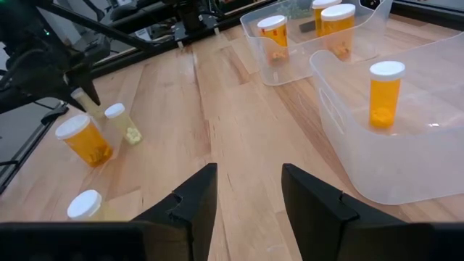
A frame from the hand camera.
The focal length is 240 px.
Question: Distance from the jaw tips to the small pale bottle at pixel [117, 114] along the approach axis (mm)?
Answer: 212

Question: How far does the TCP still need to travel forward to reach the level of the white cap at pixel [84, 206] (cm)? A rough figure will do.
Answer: 6

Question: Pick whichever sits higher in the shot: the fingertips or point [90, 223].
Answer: the fingertips

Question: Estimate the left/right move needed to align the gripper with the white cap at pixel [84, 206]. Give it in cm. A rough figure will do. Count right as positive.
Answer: -13

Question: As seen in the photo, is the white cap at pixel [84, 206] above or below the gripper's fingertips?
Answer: below

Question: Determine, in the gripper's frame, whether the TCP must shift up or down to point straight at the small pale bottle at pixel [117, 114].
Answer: down

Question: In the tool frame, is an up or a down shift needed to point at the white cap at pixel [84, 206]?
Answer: down

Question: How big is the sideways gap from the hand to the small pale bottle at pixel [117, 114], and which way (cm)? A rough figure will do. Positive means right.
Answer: -17

